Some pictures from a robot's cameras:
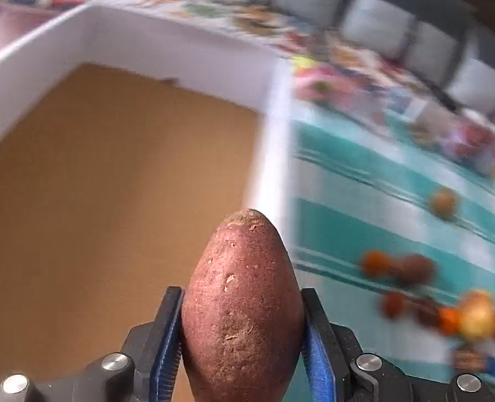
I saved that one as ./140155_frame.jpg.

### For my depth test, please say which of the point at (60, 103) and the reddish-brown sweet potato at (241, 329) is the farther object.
point at (60, 103)

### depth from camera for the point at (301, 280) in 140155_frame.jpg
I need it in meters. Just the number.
0.327

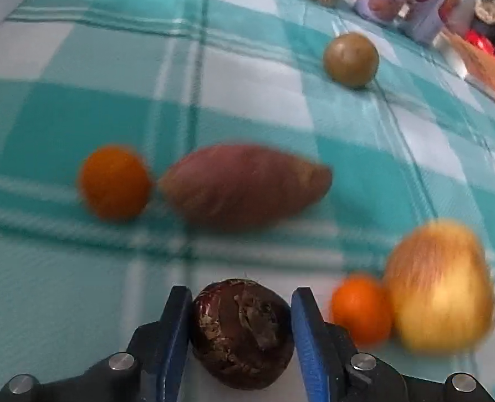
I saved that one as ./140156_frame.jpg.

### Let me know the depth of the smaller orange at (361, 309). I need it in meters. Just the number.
0.133

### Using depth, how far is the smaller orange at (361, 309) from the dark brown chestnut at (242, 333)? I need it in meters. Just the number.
0.057

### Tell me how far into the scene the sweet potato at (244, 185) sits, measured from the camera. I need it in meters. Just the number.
0.135

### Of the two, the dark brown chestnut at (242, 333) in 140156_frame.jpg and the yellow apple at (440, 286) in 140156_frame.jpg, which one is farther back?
yellow apple

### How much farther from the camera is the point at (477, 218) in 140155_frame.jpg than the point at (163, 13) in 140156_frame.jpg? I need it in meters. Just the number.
0.282

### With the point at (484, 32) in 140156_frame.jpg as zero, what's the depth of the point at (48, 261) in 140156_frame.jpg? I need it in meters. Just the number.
-0.972

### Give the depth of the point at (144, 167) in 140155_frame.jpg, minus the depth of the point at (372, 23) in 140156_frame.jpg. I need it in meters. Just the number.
-0.079

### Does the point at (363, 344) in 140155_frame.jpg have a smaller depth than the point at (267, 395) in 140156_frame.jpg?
no

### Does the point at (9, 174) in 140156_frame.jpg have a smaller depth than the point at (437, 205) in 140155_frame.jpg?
yes

